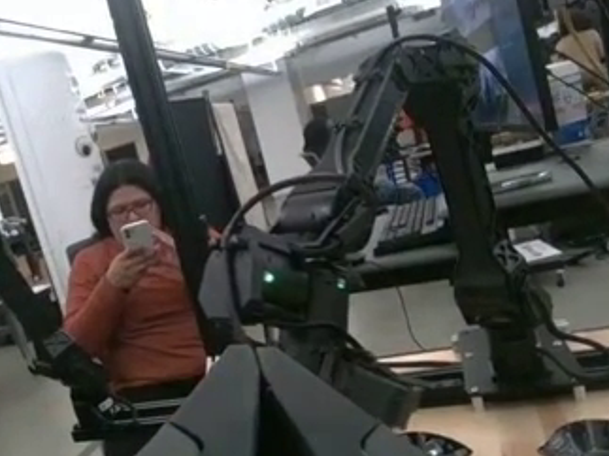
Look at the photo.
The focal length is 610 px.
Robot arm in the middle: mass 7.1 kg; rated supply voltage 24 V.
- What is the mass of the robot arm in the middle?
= 7.1 kg
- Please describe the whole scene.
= A black robot arm with cables and small green lights stands in the middle of a busy indoor workspace. To the left, someone in glasses and an orange-red top sits holding up a phone. Behind the arm are desks, a monitor and other equipment.
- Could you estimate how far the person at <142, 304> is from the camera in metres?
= 1.37
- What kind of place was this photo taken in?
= An indoor robotics lab or workshop
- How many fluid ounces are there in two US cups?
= There are 16 US fluid ounces in two US cups.
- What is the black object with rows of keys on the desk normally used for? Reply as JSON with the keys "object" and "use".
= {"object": "keyboard", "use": "typing text and commands into a computer"}
